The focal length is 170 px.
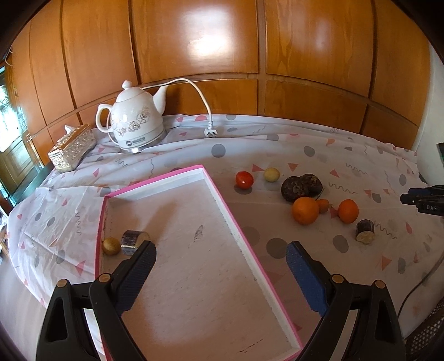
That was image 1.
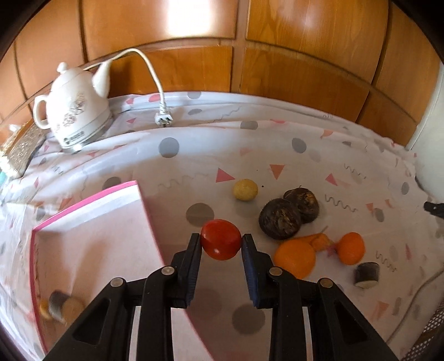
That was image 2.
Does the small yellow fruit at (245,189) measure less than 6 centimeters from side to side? yes
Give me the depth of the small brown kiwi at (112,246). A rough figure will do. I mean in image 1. Roughly 19 centimeters.
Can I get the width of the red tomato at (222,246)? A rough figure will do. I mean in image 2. About 3 centimeters across.
